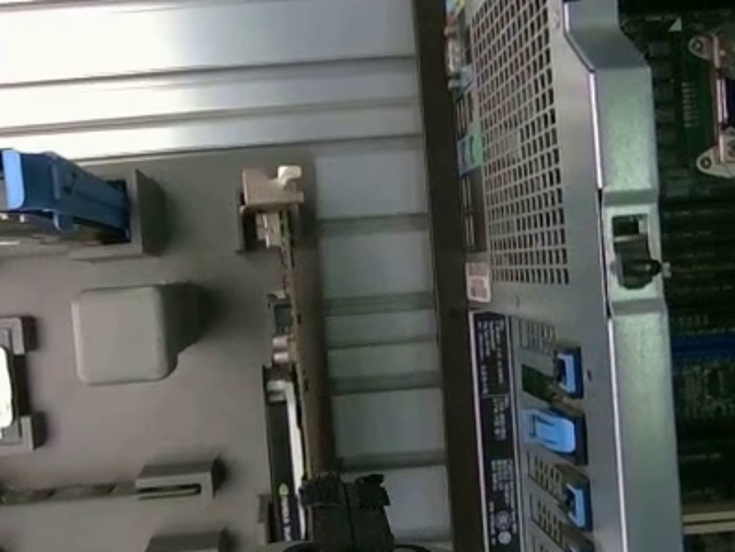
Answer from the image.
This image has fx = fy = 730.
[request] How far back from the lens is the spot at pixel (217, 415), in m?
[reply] 0.355 m
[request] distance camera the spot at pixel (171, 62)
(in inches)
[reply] 14.0 in
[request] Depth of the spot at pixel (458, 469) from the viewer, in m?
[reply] 0.356 m
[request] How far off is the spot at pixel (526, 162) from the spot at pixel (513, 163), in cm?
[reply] 1.5 cm
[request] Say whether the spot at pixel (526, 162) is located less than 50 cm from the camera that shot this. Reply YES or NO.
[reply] YES
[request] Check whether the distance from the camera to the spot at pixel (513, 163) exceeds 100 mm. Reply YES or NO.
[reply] YES
